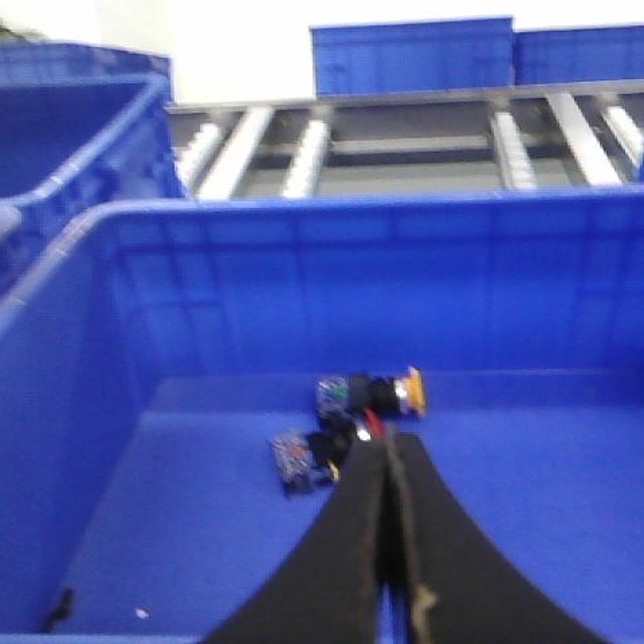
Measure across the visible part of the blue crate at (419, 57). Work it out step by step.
Physical size ~ 42.3 cm
Opposite edges: (314, 62), (511, 52)
Apparent size = sqrt((511 - 314)**2 + (62 - 52)**2) = 197 px
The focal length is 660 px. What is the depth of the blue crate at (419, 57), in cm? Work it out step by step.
Distance = focal length * physical size / apparent size = 660 * 42.3 / 197 = 141.7 cm
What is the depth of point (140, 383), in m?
0.521
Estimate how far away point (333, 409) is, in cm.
48.2
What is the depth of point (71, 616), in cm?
38.5
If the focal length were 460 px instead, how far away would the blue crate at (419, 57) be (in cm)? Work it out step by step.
Distance = focal length * physical size / apparent size = 460 * 42.3 / 197 = 98.8 cm
